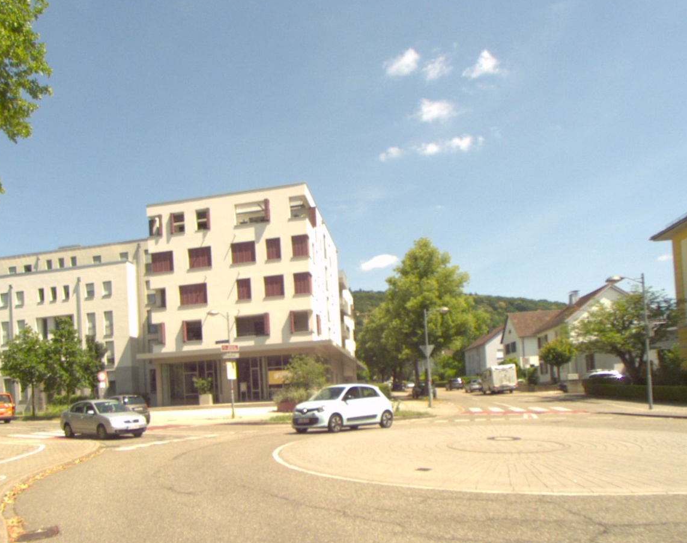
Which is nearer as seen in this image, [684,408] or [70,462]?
[70,462]

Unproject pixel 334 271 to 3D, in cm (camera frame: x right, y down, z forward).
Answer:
(-123, 18, 5795)

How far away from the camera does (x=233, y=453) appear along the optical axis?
12.9m

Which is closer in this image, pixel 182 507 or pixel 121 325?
pixel 182 507

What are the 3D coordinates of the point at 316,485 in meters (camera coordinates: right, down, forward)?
(-0.47, 3.49, 8.54)

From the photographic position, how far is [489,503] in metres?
7.07

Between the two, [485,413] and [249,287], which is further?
[249,287]

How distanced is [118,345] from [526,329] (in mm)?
52900

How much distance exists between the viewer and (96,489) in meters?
8.66

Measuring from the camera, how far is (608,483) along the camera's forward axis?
8.24m

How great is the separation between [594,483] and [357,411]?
31.1ft

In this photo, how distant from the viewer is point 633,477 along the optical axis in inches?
337

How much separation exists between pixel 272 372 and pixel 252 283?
22.9 ft

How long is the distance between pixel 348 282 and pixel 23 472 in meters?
55.4

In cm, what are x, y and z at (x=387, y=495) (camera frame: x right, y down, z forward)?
(63, 325, 766)

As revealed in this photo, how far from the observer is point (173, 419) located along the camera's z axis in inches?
1144

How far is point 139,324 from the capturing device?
51.2 meters

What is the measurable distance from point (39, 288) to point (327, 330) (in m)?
28.8

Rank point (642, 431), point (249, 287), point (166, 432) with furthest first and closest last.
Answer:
point (249, 287)
point (166, 432)
point (642, 431)

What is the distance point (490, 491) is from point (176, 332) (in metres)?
38.0

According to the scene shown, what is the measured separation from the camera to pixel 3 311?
51.5 metres

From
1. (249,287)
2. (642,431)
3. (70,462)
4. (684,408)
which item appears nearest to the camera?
(70,462)

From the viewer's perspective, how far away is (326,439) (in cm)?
1420
